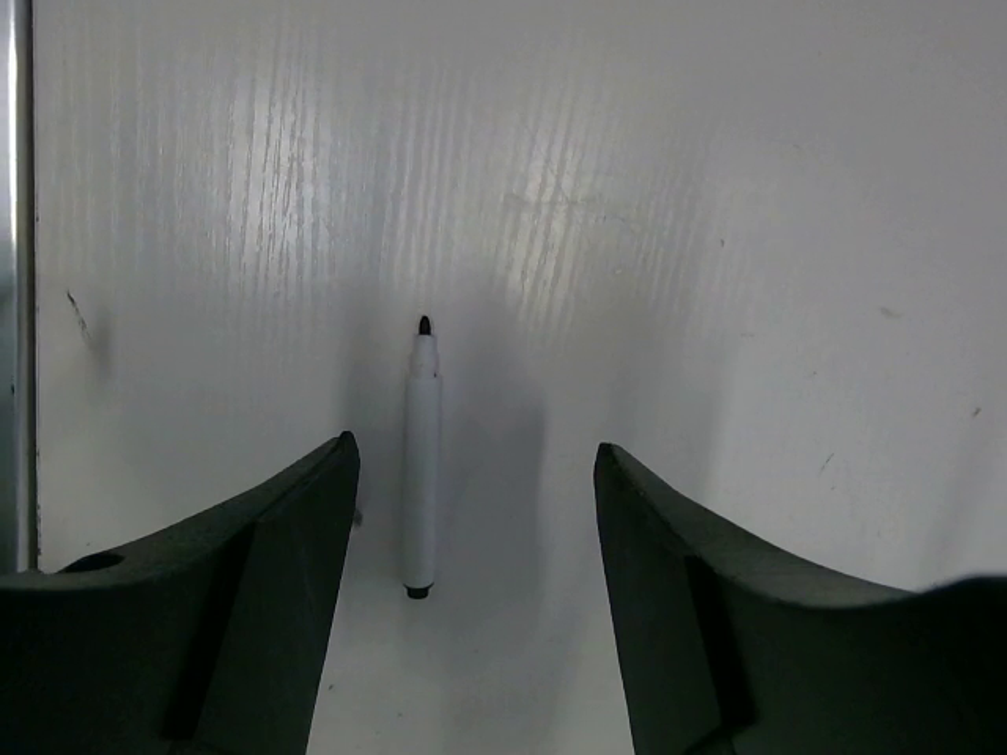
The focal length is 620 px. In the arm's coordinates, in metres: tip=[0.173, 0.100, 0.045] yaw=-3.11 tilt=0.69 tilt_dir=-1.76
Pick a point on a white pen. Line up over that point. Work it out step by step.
White pen: at (420, 467)
Going straight down, the gripper lands at: (459, 411)
Gap right in the picture ≈ -0.013 m
Gap up in the picture ≈ -0.017 m
Picture right, in the arm's axes = (cos(yaw), sin(yaw)) = (cos(-3.11), sin(-3.11)) = (-1.000, -0.032)
Picture up, in the arm's axes = (-sin(yaw), cos(yaw)) = (0.032, -1.000)
Move = gap right * picture right + gap up * picture up = -0.013 * (-1.000, -0.032) + (-0.017) * (0.032, -1.000) = (0.012, 0.017) m
New position = tip + move = (0.173, 0.100) + (0.012, 0.017) = (0.185, 0.117) m
Length of the move = sqrt(0.012^2 + 0.017^2) = 0.021 m
Lined up to begin with (within 0.02 m)? 0.021 >= 0.02, so no
